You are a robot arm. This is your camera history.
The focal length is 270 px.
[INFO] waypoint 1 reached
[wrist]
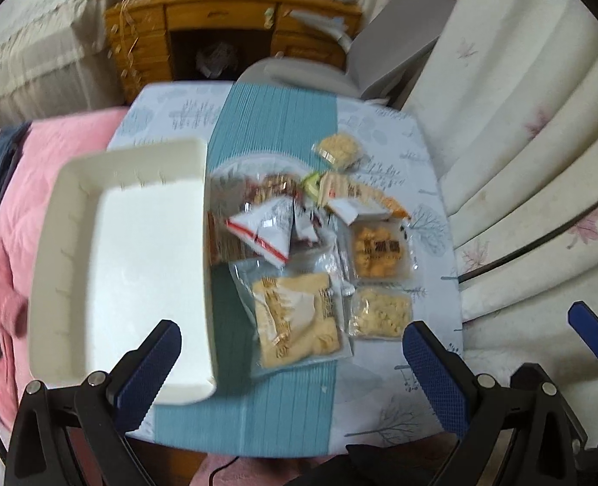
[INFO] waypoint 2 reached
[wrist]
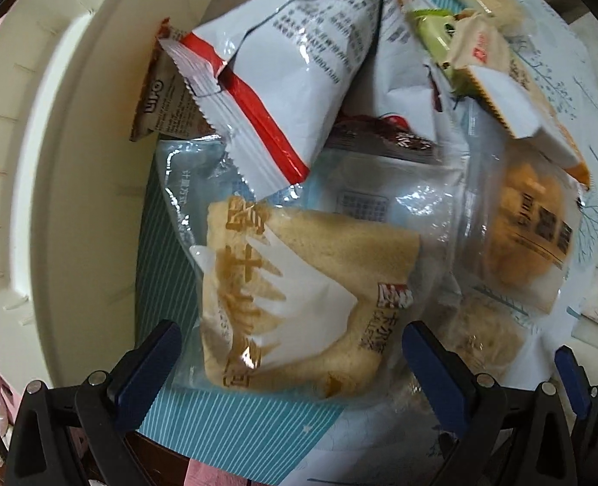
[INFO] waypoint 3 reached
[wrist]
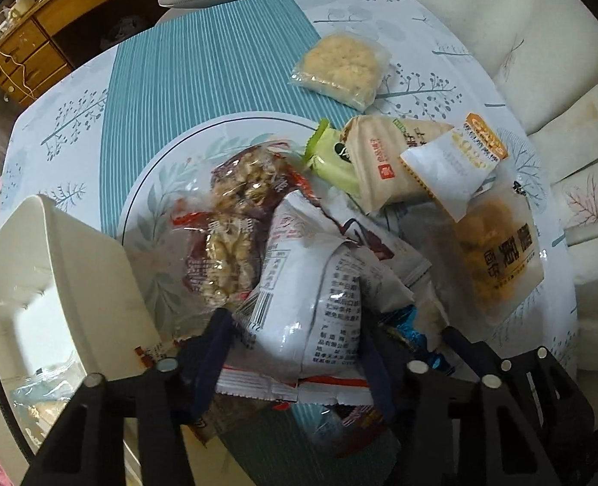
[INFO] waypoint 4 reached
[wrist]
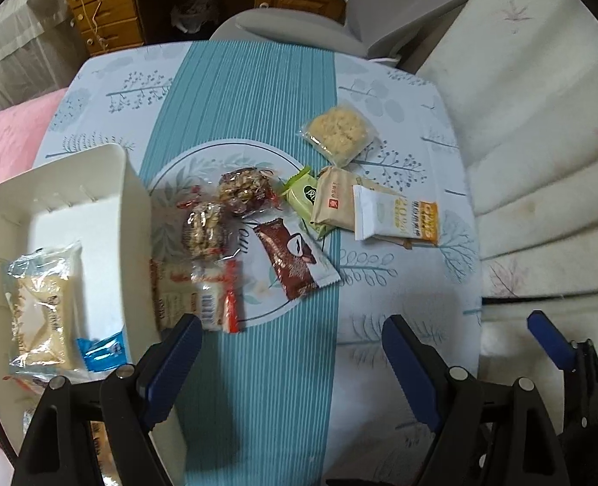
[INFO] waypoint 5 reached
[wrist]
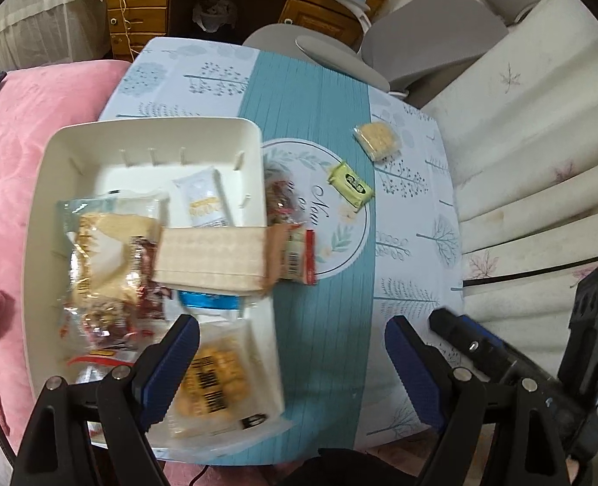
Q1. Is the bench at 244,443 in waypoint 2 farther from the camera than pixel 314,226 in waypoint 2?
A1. yes

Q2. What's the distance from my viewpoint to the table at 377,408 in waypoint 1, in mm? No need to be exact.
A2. 288 mm

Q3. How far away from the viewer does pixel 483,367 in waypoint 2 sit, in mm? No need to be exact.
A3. 126 mm

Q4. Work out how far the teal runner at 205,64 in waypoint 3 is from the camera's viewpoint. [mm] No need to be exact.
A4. 198 mm

